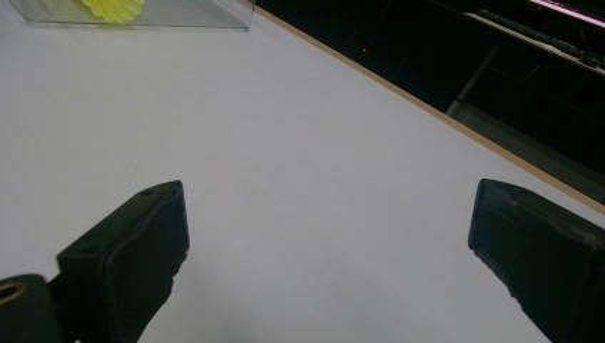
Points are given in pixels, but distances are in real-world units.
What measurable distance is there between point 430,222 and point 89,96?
10.50 inches

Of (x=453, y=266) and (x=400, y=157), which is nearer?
(x=453, y=266)

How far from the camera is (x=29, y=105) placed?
195 mm

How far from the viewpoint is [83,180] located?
0.166 metres

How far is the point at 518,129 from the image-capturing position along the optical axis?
1495 mm

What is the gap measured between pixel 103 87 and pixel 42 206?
0.393ft

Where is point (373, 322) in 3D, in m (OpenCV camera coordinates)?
(0.036, 0.077, 0.157)

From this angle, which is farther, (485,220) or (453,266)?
(453,266)

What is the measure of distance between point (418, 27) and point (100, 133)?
62.83 inches

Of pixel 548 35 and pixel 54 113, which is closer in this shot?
pixel 54 113

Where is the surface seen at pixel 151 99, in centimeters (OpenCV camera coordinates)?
(-11.7, -5.6, 24.2)

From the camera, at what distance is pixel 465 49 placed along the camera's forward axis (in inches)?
55.43

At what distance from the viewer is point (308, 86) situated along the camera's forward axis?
0.359m

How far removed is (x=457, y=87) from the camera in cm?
148.5

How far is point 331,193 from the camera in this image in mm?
224

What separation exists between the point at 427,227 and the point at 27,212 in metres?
0.237

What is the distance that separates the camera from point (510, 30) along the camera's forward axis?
114.0cm
